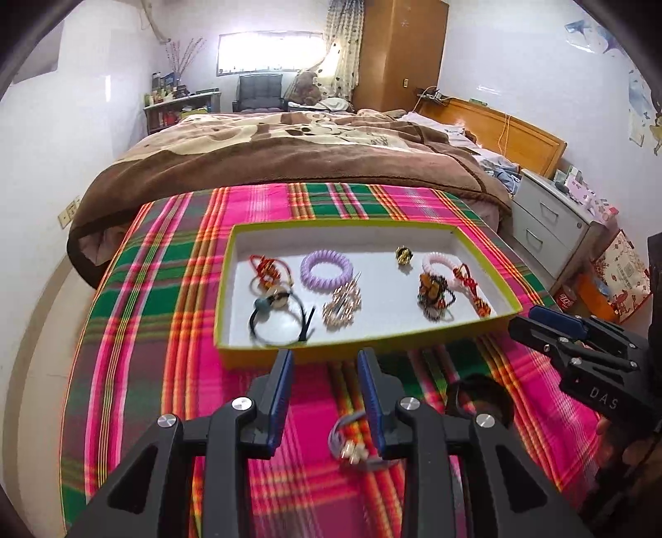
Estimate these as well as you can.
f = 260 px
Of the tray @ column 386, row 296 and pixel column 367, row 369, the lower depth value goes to pixel column 367, row 369.
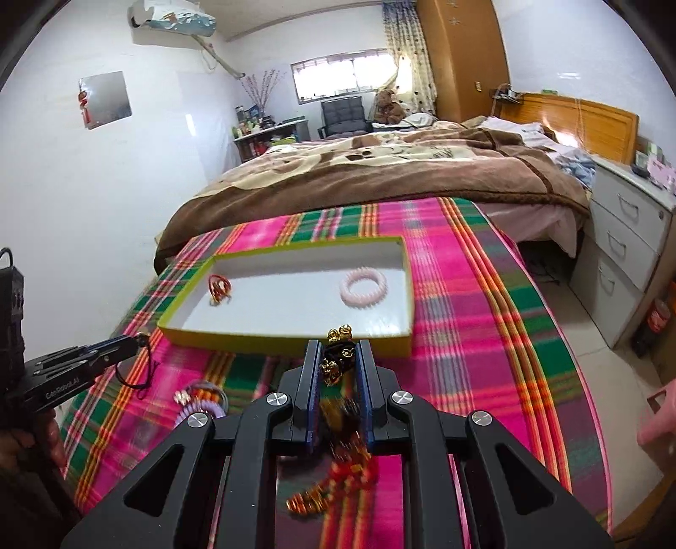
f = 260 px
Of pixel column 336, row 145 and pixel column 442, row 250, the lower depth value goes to pixel column 442, row 250.
